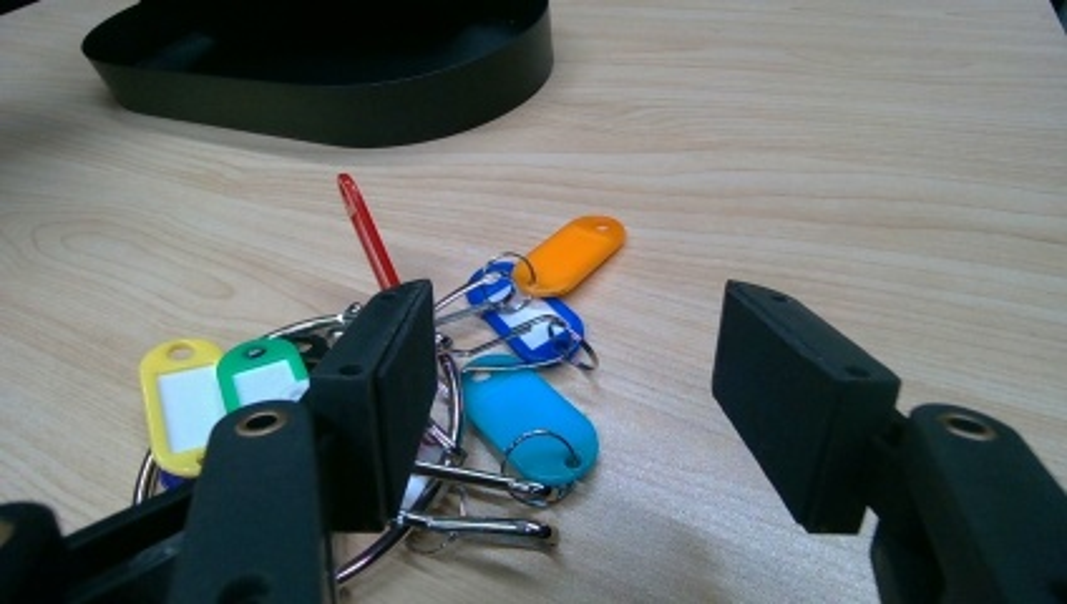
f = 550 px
Which arrow key, left or right, moves a cursor on this image from the yellow tag at column 179, row 383 toward the orange tag at column 582, row 245?
right
For the yellow tag at column 179, row 383 to be kept by the crop, which half of the frame should be trimmed off, left or right?
right
